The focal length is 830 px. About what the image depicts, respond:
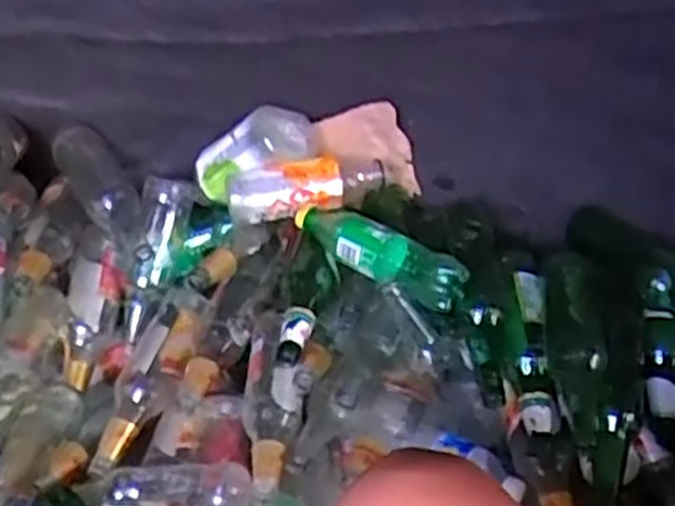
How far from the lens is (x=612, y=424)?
0.884 meters

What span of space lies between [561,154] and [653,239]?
0.161m

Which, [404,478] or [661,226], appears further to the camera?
[661,226]

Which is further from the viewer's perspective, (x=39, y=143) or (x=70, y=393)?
(x=39, y=143)

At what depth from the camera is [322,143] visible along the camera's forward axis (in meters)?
1.046

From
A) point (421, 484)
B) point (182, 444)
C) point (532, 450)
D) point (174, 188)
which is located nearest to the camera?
point (421, 484)

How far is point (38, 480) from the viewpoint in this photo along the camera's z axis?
951 millimetres

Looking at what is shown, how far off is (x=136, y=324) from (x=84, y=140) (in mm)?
278

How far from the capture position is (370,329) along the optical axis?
3.140ft

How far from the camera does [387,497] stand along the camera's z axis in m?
0.466

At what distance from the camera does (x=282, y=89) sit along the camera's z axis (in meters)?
1.076

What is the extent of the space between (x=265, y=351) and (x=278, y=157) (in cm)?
24.8

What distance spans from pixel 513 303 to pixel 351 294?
204 millimetres

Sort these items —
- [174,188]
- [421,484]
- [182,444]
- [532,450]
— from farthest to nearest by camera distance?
[174,188], [182,444], [532,450], [421,484]

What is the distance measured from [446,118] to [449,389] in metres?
0.333

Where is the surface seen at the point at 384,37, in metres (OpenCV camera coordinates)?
(0.054, -0.248, 0.948)

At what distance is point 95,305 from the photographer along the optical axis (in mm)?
1106

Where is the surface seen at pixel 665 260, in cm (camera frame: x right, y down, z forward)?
(40.3, 0.9, 99.7)

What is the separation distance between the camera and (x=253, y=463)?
2.980 ft

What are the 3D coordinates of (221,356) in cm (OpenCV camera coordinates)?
(-14.6, 13.1, 105.0)

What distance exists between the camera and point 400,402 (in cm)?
99.4

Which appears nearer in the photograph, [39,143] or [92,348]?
[92,348]

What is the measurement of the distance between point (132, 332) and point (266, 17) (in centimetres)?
43.8
